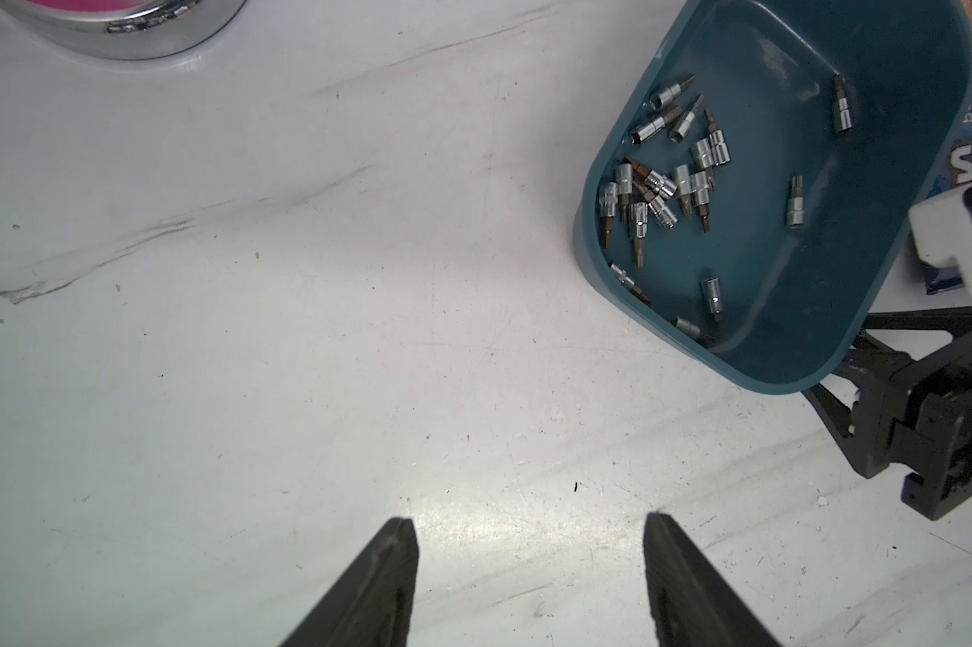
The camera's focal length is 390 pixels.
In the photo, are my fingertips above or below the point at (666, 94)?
below
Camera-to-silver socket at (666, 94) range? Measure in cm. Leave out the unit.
25.1
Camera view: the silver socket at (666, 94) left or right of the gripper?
right
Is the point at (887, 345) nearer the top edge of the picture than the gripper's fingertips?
yes
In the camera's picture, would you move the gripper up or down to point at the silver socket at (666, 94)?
up
